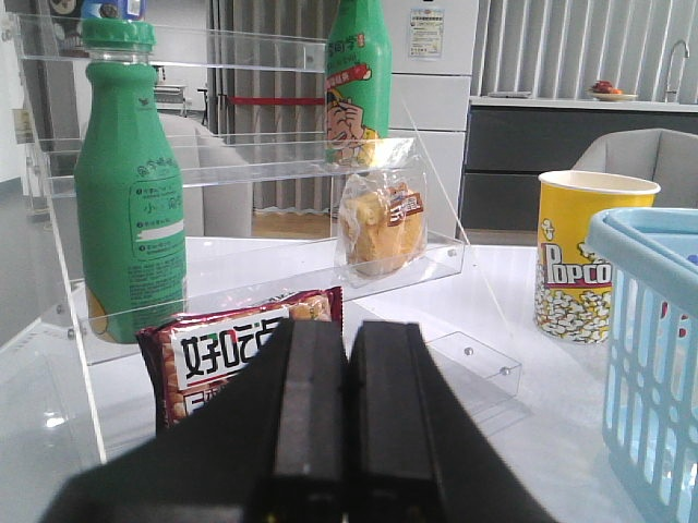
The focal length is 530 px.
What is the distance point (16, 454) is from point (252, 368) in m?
0.41

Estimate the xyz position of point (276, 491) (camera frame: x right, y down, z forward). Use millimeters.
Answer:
(-10, 33, 70)

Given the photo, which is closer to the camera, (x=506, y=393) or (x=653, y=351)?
(x=653, y=351)

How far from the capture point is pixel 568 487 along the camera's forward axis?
1.261ft

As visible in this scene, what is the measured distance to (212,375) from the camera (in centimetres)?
33.3

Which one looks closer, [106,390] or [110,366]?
[106,390]

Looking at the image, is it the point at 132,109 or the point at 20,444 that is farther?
the point at 20,444

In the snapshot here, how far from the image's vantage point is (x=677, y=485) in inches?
12.56

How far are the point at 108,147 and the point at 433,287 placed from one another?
0.52 m

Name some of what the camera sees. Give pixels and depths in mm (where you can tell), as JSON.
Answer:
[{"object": "maroon snack packet", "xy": [235, 349], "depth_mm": 343}, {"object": "popcorn cup", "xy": [589, 263]}, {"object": "bread", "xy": [382, 223], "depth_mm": 465}]

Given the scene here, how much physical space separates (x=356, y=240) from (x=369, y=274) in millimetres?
34

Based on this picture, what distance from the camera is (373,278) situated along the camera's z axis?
18.15 inches

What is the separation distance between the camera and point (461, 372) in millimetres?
534

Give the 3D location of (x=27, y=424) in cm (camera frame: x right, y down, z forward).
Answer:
(-25.8, 15.0, 43.2)

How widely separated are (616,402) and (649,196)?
246mm

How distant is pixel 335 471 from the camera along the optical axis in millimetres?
71

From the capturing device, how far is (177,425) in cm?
7.6

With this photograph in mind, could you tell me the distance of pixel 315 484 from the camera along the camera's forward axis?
0.07m
